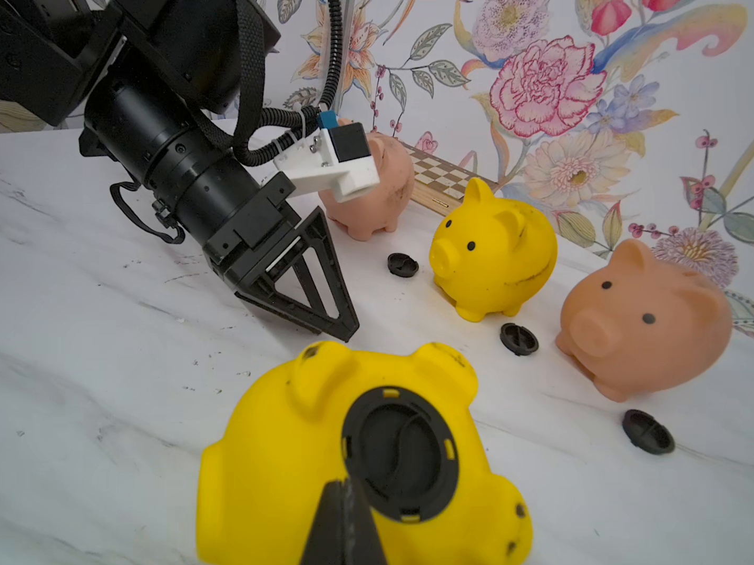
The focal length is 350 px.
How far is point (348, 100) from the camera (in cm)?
82.9
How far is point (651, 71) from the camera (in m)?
0.460
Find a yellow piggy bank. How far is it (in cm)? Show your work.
Location: (494, 248)
Edge pixels: (441, 223), (538, 290)
Size in the image = sqrt((538 - 441)^2 + (290 - 223)^2) = 118 px
Real size: about 10.5 cm
Depth = focal length * real size / size in the image = 350 * 10.5 / 118 = 31.1 cm
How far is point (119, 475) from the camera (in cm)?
20.1
